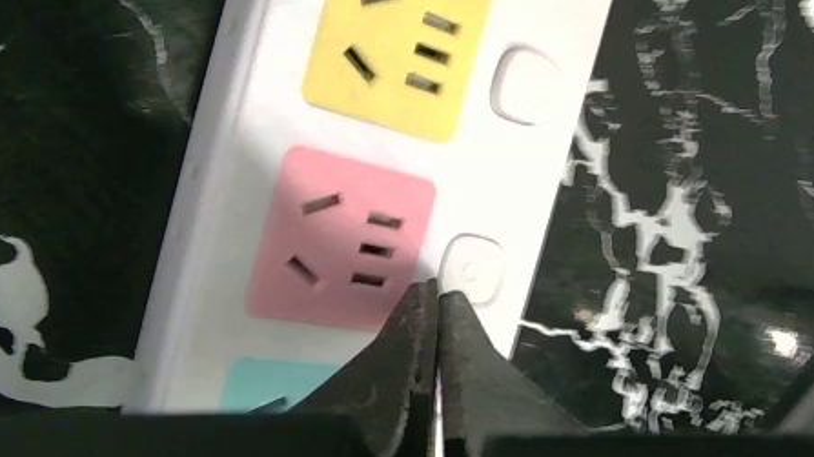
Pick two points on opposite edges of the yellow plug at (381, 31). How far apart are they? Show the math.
Real span ≈ 3.3 cm
Edge pixels: (323, 15), (474, 58)
Span in the image = √((474 - 323)² + (58 - 15)²) = 157 px
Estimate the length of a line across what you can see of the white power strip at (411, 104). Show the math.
Real span ≈ 8.0 cm
Edge pixels: (214, 52), (568, 147)
Span in the image = √((568 - 214)² + (147 - 52)²) = 367 px
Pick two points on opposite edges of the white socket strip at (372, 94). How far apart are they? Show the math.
Real span ≈ 8.0 cm
Edge pixels: (214, 52), (567, 147)
Span in the image = √((567 - 214)² + (147 - 52)²) = 366 px
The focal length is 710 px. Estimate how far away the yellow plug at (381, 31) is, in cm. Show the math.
Depth = focal length · real span / span in the image = 710 · 3.3 / 157 = 14.9 cm
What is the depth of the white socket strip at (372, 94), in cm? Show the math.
Depth = focal length · real span / span in the image = 710 · 8.0 / 366 = 15.5 cm
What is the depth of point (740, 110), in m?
0.23
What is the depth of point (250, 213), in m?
0.14
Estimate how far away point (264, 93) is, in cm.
13.4
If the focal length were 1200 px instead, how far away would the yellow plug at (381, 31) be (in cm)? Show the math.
Depth = focal length · real span / span in the image = 1200 · 3.3 / 157 = 25.2 cm
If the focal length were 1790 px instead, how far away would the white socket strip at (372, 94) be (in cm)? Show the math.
Depth = focal length · real span / span in the image = 1790 · 8.0 / 366 = 39.1 cm
